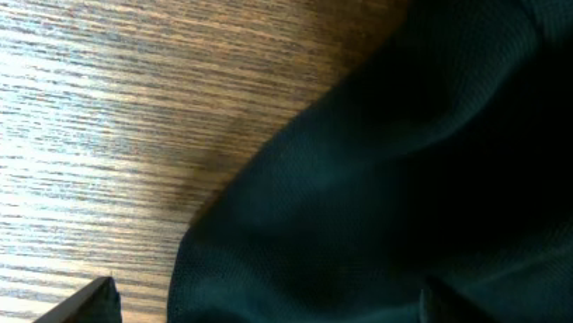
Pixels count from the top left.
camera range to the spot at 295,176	0.10m.
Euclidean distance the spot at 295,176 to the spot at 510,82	0.05m.
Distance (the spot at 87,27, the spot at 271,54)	0.04m.
